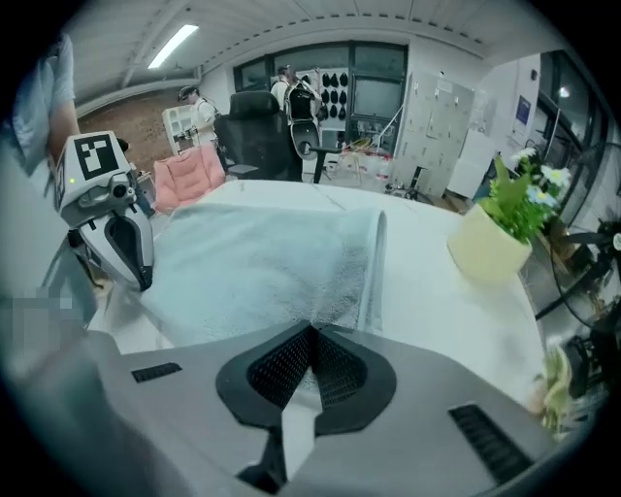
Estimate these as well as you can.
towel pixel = [261, 261]
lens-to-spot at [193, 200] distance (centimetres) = 112
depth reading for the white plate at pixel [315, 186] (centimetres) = No white plate in view.
